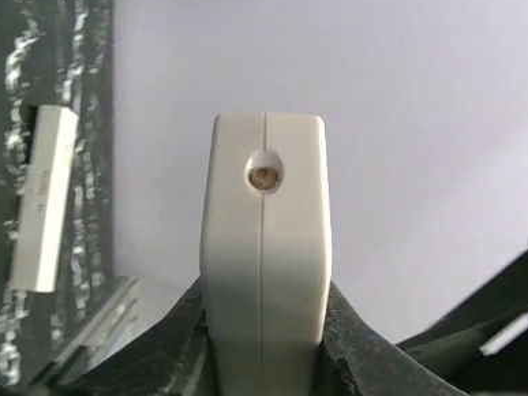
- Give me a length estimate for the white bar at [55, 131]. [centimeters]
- 15.1 cm
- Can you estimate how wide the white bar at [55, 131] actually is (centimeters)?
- 3.5 cm
